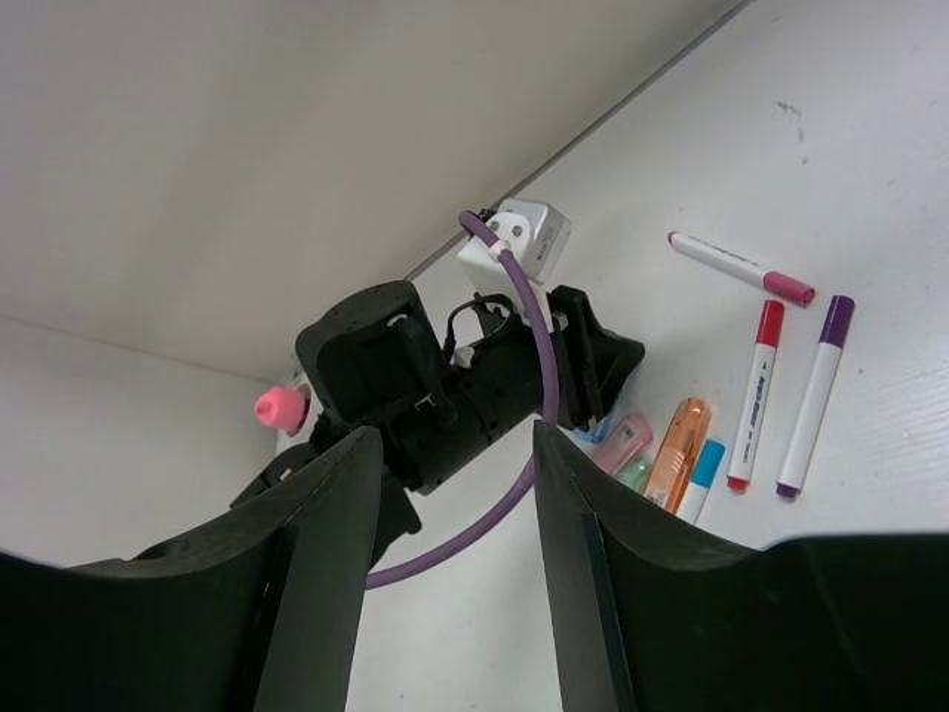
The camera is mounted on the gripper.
The gap from the gripper tips to the purple cap located at (837, 321) is around 11 inches.
